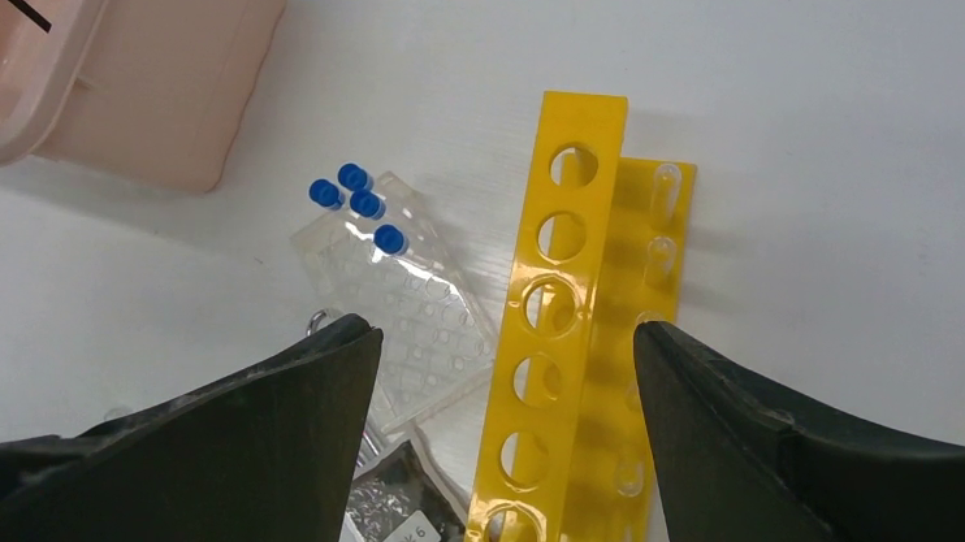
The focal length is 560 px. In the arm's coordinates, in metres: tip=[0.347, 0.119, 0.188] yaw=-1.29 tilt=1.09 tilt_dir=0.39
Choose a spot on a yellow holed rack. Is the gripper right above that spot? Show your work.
Yellow holed rack: pixel (565, 472)
Going straight down, the gripper lands at: (551, 346)
Gap right in the image ~ 0.004 m
Gap up in the image ~ -0.051 m
Image right, in the arm's axes = (cos(yaw), sin(yaw)) = (cos(-1.29), sin(-1.29)) = (0.277, -0.961)
Image up, in the arm's axes = (-sin(yaw), cos(yaw)) = (0.961, 0.277)
Move = gap right * image right + gap up * image up = 0.004 * (0.277, -0.961) + (-0.051) * (0.961, 0.277) = (-0.048, -0.018) m
Goal = tip + move = (0.347, 0.119) + (-0.048, -0.018) = (0.299, 0.101) m
Distance to move = sqrt((-0.048)**2 + (-0.018)**2) = 0.051 m
Lined up (within 0.02 m)? 0.051 >= 0.02, so no
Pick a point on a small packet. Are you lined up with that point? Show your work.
Small packet: pixel (405, 508)
Going straight down, the gripper lands at: (551, 346)
Gap right in the image ~ -0.096 m
Gap up in the image ~ -0.087 m
Image right, in the arm's axes = (cos(yaw), sin(yaw)) = (cos(-1.29), sin(-1.29)) = (0.277, -0.961)
Image up, in the arm's axes = (-sin(yaw), cos(yaw)) = (0.961, 0.277)
Move = gap right * image right + gap up * image up = -0.096 * (0.277, -0.961) + (-0.087) * (0.961, 0.277) = (-0.110, 0.068) m
Goal = tip + move = (0.347, 0.119) + (-0.110, 0.068) = (0.237, 0.187) m
Distance to move = sqrt((-0.110)**2 + 0.068**2) = 0.129 m
Lined up (within 0.02 m)? 0.129 >= 0.02, so no
